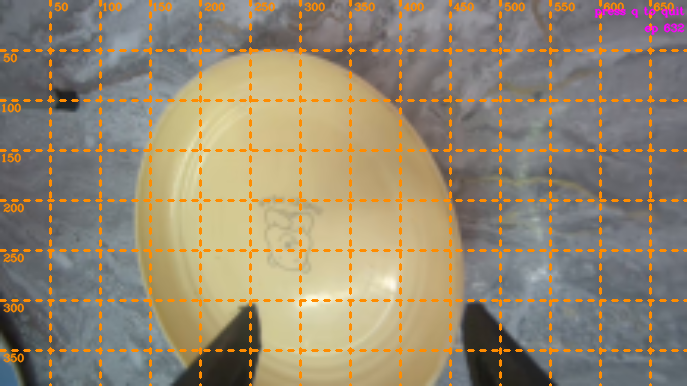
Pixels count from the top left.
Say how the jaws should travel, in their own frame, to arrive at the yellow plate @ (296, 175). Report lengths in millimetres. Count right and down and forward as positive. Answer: (-37, -3, 87)
